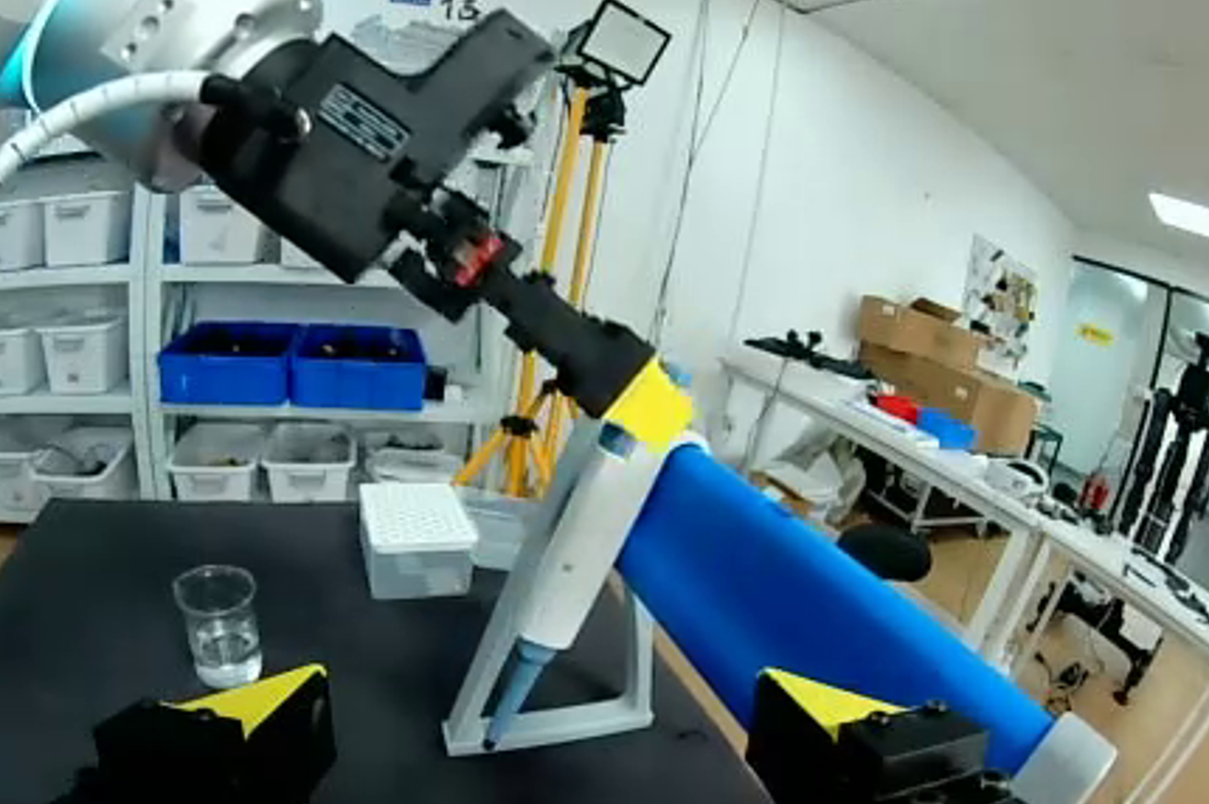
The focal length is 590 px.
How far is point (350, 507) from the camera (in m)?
0.72
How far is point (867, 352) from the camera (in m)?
2.99
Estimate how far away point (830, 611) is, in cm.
16.8
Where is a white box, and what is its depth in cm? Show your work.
Position in the image: (417, 535)
Edge pixels: (364, 542), (476, 542)
Size in pixels = 476 - 364 = 112 px
Actual size ≈ 10.7 cm
Depth = focal length · actual size / size in pixels = 590 · 10.7 / 112 = 56.4 cm
